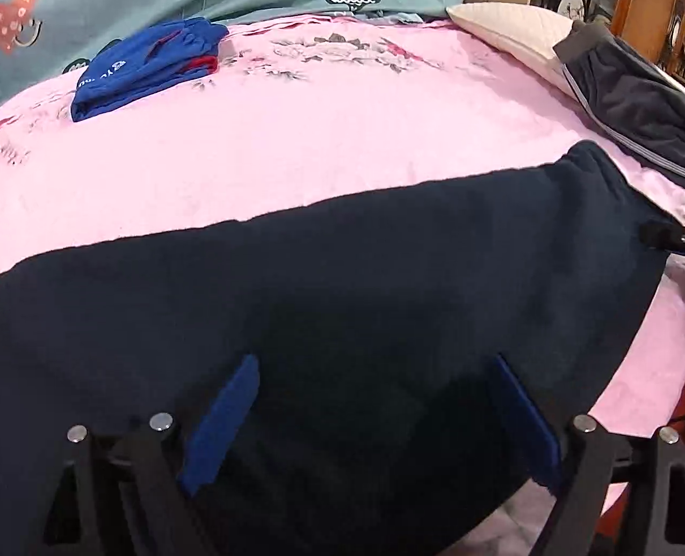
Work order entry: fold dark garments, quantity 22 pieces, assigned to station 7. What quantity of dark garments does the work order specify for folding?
The work order specifies 22 pieces.
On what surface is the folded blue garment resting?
A pink floral bed sheet
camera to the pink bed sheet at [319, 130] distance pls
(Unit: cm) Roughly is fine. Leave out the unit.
26
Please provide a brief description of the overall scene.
A large dark piece of fabric is spread out in the foreground, with the dark gripper and its blue fingertips positioned over it. Behind it, a folded blue garment with red parts lies at the upper left, and a dark grey garment with a light stripe lies at the upper right near a cream-coloured cushion.
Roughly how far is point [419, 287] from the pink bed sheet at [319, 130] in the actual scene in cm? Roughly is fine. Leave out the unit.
19
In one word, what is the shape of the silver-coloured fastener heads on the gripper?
Round
